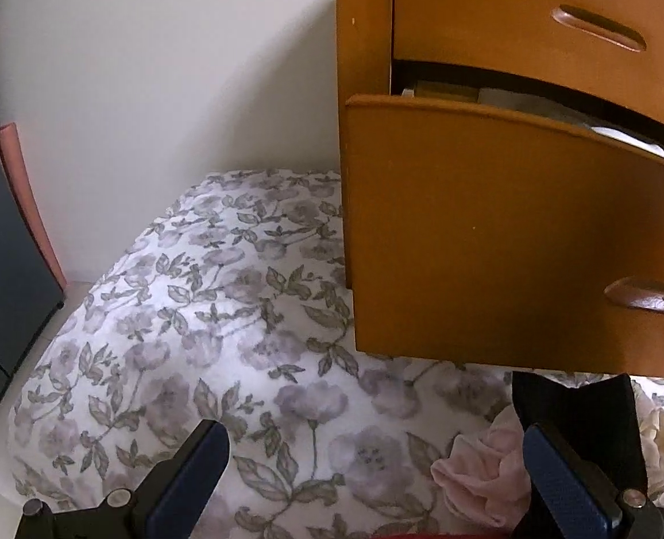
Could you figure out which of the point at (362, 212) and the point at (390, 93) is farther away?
The point at (390, 93).
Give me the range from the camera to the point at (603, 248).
13.5 cm.
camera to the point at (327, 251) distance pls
52.2 cm.
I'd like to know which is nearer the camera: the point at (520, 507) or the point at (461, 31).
The point at (520, 507).
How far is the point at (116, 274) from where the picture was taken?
53.6 cm.
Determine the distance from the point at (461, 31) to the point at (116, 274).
60.2 cm.
